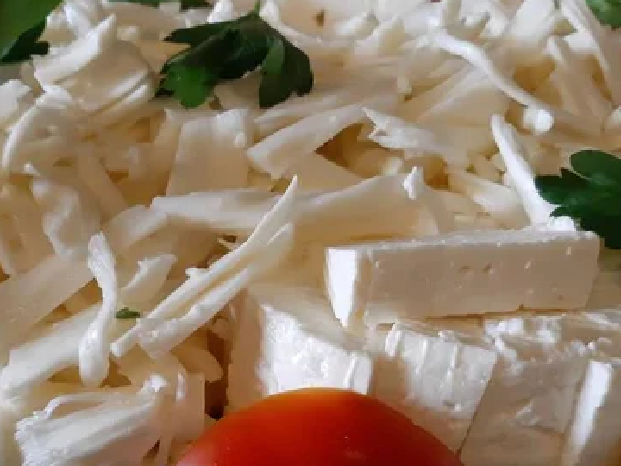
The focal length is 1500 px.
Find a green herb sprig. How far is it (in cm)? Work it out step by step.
Location: (235, 61)
Opposite edges: (163, 66), (309, 62)
Apparent span = √((309 − 163)² + (66 − 62)²) = 146 px
True span ≈ 3.4 cm
Depth = focal length × true span ÷ apparent span = 1500 × 3.4 ÷ 146 = 34.9 cm
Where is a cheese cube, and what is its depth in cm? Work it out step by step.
Location: (463, 273)
Opposite edges: (328, 287), (594, 263)
Apparent span = √((594 − 328)² + (287 − 263)²) = 267 px
True span ≈ 5.2 cm
Depth = focal length × true span ÷ apparent span = 1500 × 5.2 ÷ 267 = 29.2 cm
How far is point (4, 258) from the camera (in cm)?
31.3
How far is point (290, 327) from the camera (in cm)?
29.3
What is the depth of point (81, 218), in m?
0.314
